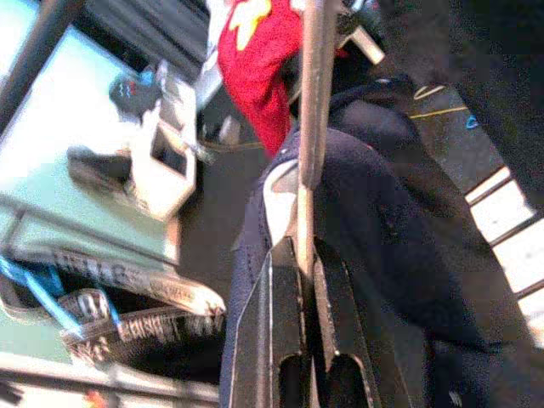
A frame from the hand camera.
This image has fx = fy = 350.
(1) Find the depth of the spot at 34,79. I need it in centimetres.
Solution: It's about 24 centimetres away.
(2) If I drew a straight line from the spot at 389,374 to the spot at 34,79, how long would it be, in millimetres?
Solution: Looks like 280 millimetres.
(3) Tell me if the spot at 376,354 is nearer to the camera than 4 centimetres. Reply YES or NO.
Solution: NO
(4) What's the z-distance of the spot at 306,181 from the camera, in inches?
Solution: It's about 4 inches away.
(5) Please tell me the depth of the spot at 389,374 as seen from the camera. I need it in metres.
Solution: Depth: 0.06 metres.
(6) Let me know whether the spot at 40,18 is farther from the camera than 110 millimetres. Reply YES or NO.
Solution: YES
